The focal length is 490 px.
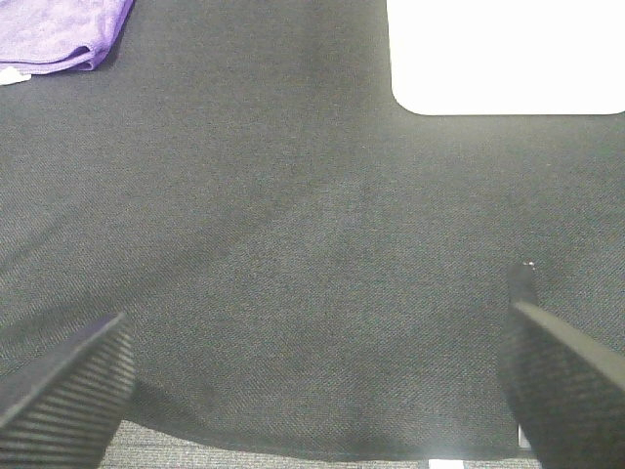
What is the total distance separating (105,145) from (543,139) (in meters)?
0.371

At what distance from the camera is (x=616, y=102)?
424mm

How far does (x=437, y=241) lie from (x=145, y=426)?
0.230 meters

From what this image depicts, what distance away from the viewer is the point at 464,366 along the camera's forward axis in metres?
0.309

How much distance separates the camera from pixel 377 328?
0.325 m

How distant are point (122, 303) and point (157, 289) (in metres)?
0.024

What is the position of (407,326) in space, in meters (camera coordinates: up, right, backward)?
(-0.073, 0.063, -0.325)

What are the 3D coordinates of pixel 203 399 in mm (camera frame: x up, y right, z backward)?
(-112, -67, -302)

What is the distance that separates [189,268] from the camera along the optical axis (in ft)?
1.162

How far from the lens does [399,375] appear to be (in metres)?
0.308

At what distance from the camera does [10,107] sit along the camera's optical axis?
17.77 inches

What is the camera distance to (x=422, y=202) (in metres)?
0.381

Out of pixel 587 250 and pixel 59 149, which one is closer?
pixel 587 250

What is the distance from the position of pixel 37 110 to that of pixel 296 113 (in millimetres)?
233

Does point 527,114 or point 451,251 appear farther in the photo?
point 527,114

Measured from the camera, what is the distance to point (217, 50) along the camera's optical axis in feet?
1.597

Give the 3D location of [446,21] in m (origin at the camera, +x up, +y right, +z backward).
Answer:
(0.181, 0.123, -0.454)

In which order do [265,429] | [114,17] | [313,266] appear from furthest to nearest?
[114,17], [313,266], [265,429]

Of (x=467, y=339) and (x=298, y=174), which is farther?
(x=298, y=174)

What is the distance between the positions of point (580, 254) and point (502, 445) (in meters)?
0.149

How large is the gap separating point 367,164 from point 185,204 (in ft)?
0.495

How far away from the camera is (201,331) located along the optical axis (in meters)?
0.327

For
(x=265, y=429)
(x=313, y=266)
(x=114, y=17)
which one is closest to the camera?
(x=265, y=429)
